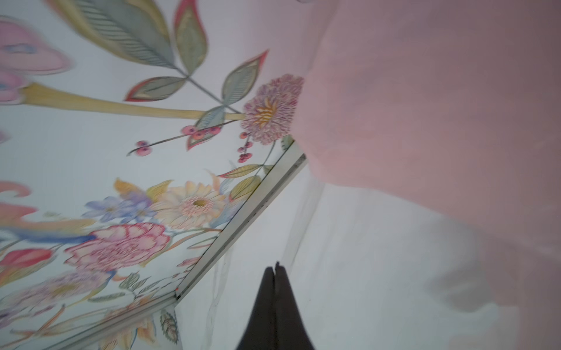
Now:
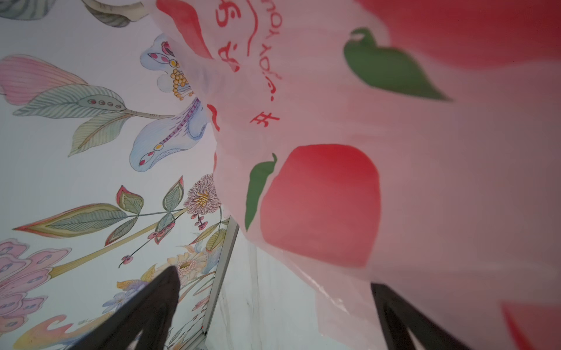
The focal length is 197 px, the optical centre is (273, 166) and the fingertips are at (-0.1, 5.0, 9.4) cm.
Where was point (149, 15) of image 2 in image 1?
out of view
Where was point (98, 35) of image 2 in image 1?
out of view
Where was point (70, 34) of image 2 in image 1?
out of view
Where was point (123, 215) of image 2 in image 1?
[170, 59]
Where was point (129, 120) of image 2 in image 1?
out of view
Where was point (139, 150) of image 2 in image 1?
out of view
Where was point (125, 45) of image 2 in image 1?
out of view
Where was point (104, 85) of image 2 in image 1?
out of view
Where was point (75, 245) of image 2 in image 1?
[81, 60]
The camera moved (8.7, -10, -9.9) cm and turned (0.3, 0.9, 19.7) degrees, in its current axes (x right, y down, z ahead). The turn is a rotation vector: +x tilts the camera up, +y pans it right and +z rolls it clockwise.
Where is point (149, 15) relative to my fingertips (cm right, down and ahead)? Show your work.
Same point in image 1: out of view, so can't triangulate
Estimated depth ≈ 15.2 cm
Right of the camera ≈ -9.6 cm
Down from the camera ≈ -10.9 cm
From the fingertips = (right, down, depth) - fingertips = (-9.6, -10.9, 15.2) - (-0.1, 5.0, 9.4) = (-9.5, -15.9, 5.8) cm
Between the fingers? no
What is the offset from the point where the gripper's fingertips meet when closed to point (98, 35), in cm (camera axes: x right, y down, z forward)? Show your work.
Same point in image 1: out of view, so can't triangulate
Estimated depth ≈ 13.9 cm
Right of the camera ≈ -12.4 cm
Down from the camera ≈ -8.7 cm
From the fingertips = (right, down, depth) - fingertips = (-12.4, -8.7, 13.9) - (-0.1, 5.0, 9.4) = (-12.3, -13.7, 4.5) cm
Between the fingers? no
